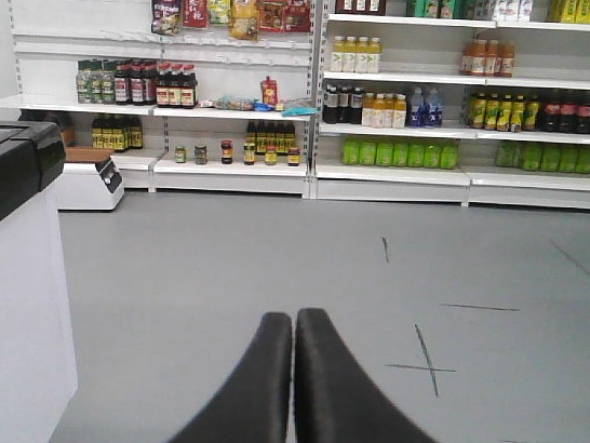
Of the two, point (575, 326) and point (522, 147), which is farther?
point (522, 147)

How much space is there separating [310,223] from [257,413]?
2708 millimetres

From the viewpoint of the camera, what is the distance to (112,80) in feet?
10.190

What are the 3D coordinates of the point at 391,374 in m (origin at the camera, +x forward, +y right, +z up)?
(1.656, 0.296, -0.470)

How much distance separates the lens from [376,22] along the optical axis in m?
2.891

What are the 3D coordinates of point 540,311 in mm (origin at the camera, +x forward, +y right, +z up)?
(2054, 932, -342)

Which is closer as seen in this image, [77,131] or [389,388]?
[389,388]

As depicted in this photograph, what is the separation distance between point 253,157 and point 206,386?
1.855 meters

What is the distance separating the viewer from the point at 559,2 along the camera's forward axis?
297.2 cm

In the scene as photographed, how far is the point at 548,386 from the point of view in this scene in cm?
163.7

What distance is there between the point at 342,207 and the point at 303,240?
539 millimetres

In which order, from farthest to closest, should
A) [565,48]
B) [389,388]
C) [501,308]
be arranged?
[565,48]
[501,308]
[389,388]

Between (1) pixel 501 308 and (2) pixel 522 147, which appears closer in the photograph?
(1) pixel 501 308

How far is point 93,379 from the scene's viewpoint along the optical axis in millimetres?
1568

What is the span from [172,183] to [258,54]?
96.4 centimetres

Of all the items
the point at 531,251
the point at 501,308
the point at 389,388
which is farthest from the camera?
the point at 531,251

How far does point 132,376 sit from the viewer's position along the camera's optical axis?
158.7 cm

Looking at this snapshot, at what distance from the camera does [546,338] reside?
188.1 centimetres

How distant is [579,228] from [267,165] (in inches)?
69.50

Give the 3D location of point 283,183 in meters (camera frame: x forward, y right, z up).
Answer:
(3.141, -0.068, 0.225)

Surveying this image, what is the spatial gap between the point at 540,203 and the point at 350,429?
11.134ft

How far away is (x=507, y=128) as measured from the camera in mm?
3134

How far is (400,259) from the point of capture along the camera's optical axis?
242.8 centimetres
